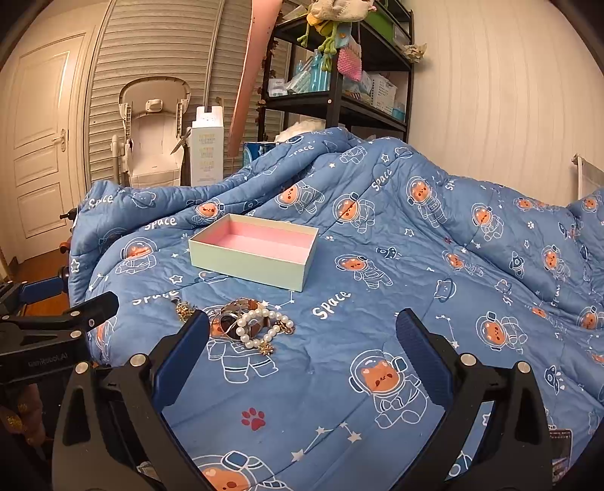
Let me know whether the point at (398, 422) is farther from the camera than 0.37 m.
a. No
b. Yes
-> a.
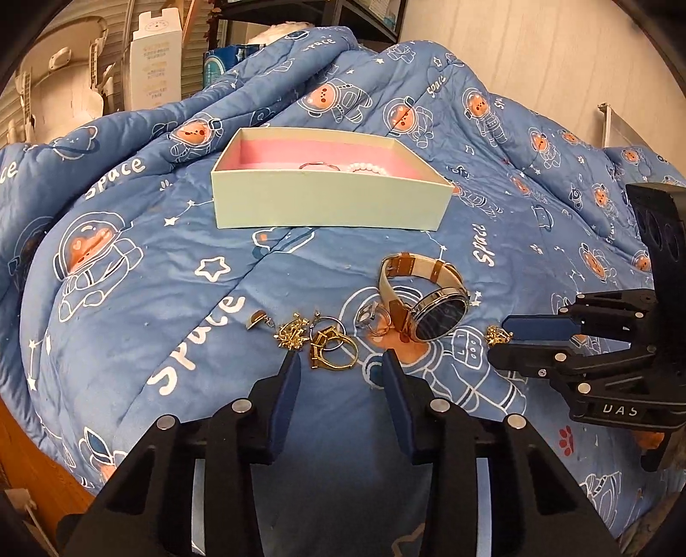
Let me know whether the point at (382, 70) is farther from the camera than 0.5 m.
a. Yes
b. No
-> b.
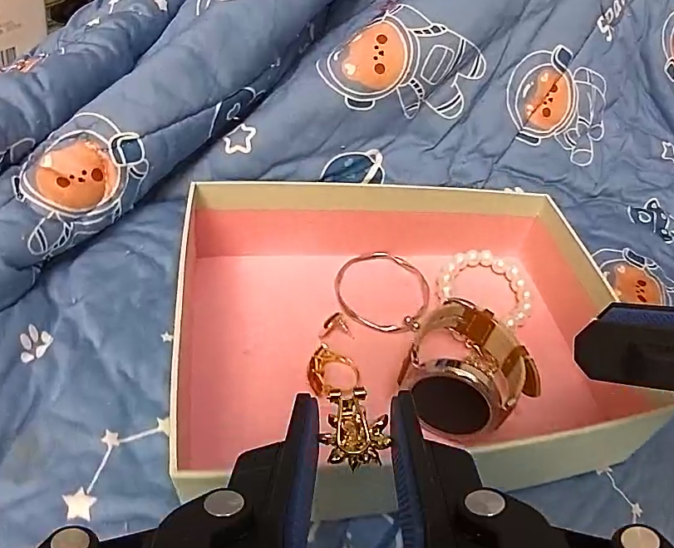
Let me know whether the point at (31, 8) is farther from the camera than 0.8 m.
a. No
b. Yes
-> a.
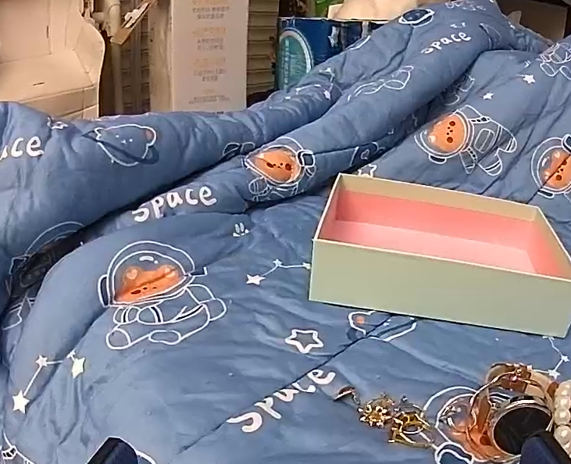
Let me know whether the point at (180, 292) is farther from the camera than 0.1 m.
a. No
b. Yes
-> b.
